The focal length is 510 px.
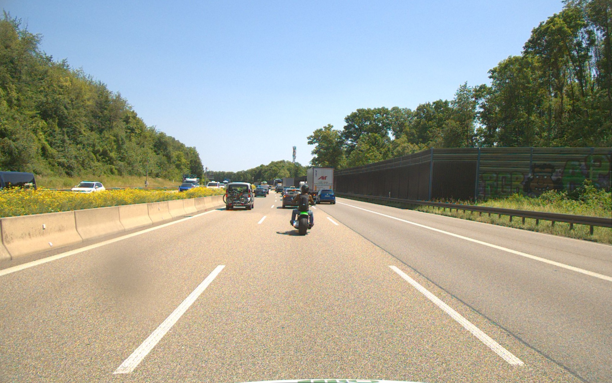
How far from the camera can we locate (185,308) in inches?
254

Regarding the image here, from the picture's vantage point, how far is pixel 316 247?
44.3 ft

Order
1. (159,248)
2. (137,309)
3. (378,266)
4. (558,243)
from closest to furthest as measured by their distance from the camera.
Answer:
(137,309)
(378,266)
(159,248)
(558,243)

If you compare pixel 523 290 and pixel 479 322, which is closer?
pixel 479 322

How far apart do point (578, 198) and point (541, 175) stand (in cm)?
341

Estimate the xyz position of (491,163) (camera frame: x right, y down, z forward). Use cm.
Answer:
(1392, -185, 3962)

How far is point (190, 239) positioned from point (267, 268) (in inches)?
233

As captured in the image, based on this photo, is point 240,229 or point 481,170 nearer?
point 240,229

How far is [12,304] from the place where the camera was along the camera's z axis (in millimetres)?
6623

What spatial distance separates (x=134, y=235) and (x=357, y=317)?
38.1 feet

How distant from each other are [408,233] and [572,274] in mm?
8614

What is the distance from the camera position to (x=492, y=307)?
6740mm

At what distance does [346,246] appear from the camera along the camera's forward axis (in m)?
13.7

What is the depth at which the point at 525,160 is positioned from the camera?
37.9m

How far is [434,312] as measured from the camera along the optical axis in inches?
257

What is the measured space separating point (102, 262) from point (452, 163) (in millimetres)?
35086

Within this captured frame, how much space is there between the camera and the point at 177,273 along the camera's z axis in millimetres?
9156

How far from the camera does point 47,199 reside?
1321cm

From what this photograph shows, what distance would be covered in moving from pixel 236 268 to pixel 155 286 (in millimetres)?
2139

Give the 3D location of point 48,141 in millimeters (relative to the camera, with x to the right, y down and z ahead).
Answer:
(-38352, -6568, 75302)

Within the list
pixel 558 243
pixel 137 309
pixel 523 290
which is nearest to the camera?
pixel 137 309

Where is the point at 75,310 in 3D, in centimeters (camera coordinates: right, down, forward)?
(-290, 144, 634)

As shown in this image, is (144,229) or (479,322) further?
(144,229)
